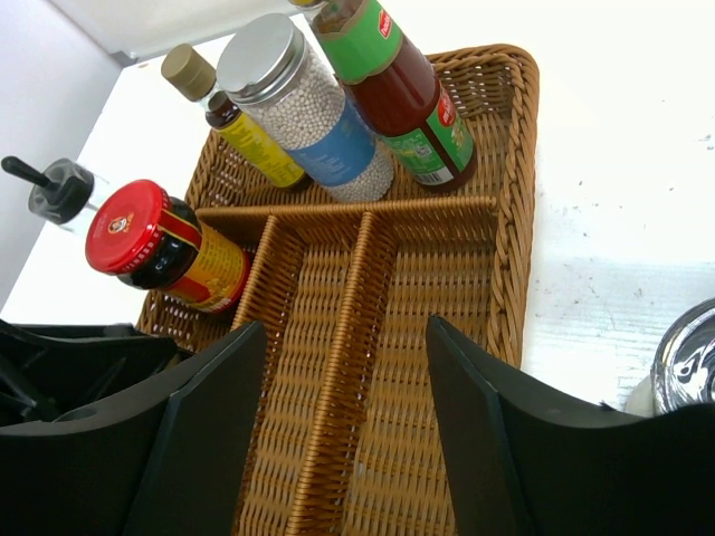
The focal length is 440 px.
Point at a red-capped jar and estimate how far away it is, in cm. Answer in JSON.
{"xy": [148, 239], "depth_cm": 26.0}
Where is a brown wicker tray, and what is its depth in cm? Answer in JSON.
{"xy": [349, 279], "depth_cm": 28.2}
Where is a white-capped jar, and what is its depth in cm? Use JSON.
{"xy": [272, 73], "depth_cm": 24.3}
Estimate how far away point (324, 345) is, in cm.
33.3
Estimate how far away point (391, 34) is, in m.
0.226
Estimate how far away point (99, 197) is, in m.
0.435
